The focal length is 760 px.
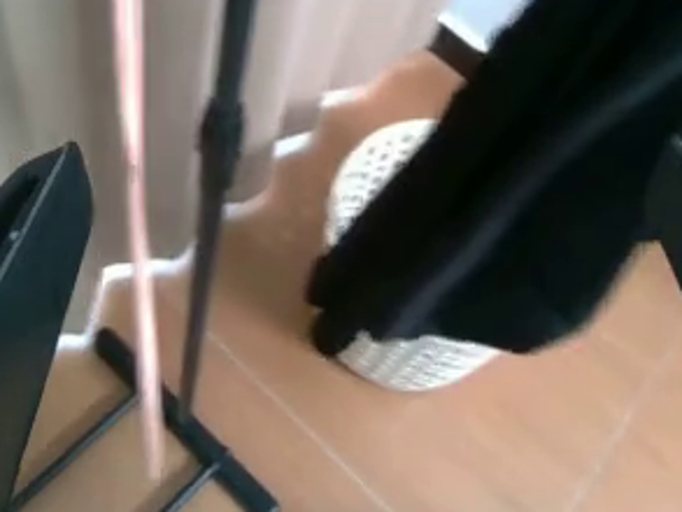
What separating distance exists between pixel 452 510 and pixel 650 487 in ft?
1.204

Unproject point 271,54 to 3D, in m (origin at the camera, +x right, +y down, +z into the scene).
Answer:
(-0.100, -0.292, 1.076)

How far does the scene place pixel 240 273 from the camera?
1411mm

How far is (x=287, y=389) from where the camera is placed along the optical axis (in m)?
1.322

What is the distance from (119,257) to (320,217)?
0.396 meters

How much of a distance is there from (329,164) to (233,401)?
537 millimetres

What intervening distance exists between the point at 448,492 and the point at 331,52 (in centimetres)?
77.9

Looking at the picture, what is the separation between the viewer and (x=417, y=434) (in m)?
1.334

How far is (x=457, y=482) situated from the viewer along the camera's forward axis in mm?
1310

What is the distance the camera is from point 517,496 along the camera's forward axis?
1.320m

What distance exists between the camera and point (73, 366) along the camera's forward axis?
1.270 m

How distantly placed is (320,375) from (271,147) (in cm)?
40.7

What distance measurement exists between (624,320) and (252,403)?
75.5cm

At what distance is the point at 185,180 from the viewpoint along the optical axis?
118.1 cm

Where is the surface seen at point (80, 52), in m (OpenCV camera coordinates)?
(-0.297, -0.233, 0.844)

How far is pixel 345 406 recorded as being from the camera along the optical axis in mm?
1330

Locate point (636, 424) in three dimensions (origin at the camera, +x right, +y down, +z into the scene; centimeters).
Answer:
(53.8, 30.4, 142.5)

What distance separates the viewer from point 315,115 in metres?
1.518
